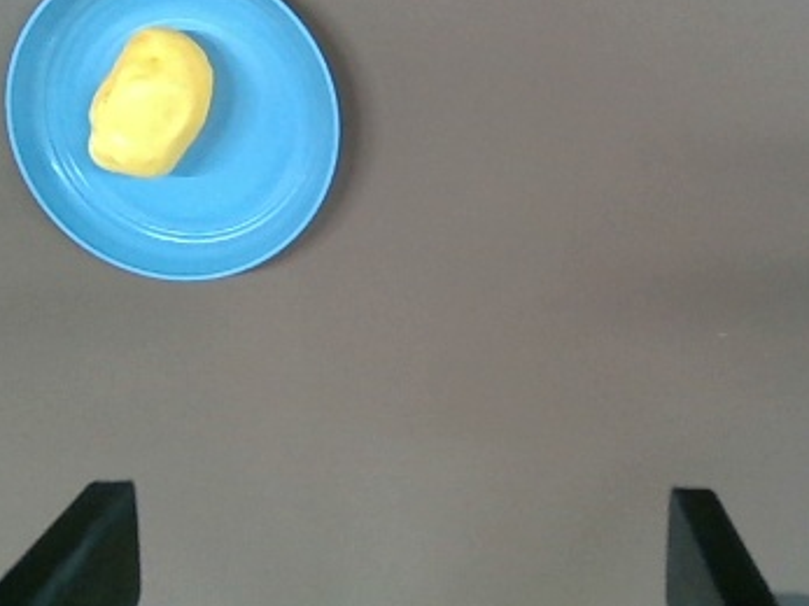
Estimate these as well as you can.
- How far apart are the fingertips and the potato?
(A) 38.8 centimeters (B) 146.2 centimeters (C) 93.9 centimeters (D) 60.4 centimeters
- A
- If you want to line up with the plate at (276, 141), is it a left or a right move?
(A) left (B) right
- A
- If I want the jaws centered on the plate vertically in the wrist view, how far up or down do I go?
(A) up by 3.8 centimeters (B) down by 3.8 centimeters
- A
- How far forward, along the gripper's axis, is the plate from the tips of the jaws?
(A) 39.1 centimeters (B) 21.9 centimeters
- A
